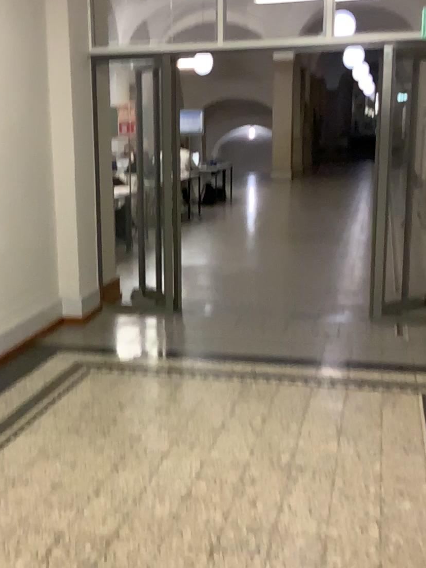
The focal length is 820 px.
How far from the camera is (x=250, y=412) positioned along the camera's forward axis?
171 inches

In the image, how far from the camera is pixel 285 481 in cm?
354

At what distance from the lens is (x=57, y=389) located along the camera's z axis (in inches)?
184

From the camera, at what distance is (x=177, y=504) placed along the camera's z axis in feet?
10.9

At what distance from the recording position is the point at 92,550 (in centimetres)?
297

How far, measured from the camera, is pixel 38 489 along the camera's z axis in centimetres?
344

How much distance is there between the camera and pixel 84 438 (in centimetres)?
397

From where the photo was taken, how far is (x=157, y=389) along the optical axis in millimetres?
4666
